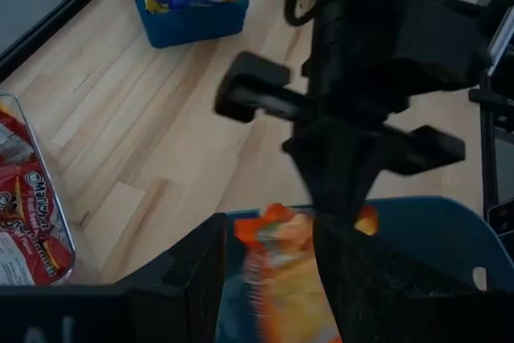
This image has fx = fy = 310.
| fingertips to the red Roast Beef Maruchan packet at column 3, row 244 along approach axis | 13 cm |
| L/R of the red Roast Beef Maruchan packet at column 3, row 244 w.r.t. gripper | left |
